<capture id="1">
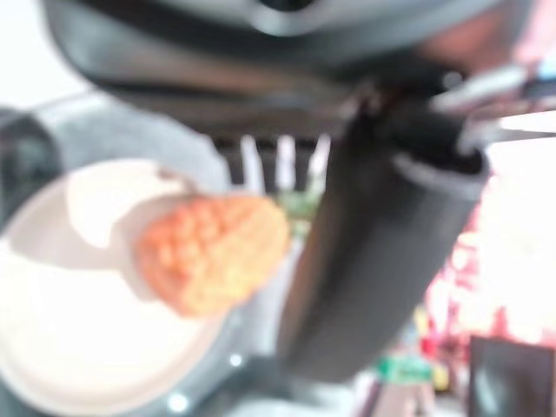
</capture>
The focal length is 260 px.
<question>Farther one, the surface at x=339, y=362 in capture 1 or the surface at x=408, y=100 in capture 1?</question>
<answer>the surface at x=339, y=362 in capture 1</answer>
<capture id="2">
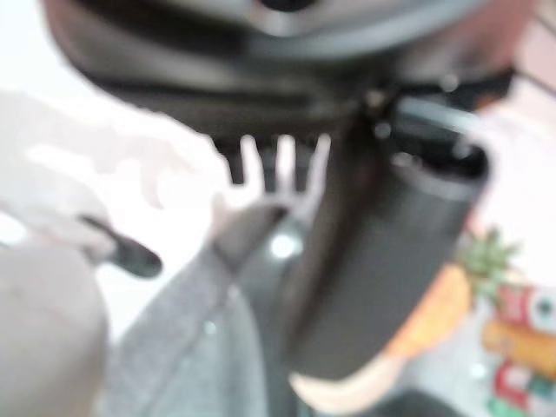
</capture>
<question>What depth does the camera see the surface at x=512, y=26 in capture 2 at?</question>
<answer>approx. 3.8 cm</answer>
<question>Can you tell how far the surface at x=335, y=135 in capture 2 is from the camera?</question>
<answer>approx. 6.2 cm</answer>
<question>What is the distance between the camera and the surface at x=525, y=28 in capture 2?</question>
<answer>approx. 4.0 cm</answer>
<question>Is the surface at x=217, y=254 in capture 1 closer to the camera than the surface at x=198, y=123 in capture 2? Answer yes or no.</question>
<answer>no</answer>
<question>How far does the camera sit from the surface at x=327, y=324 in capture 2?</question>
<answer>approx. 7.2 cm</answer>
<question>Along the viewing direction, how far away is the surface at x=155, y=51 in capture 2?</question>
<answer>approx. 3.9 cm</answer>
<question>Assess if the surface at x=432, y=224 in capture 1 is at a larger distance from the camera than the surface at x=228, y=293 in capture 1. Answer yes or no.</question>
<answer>no</answer>
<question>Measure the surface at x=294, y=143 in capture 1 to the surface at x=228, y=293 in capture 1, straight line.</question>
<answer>approx. 11.5 cm</answer>
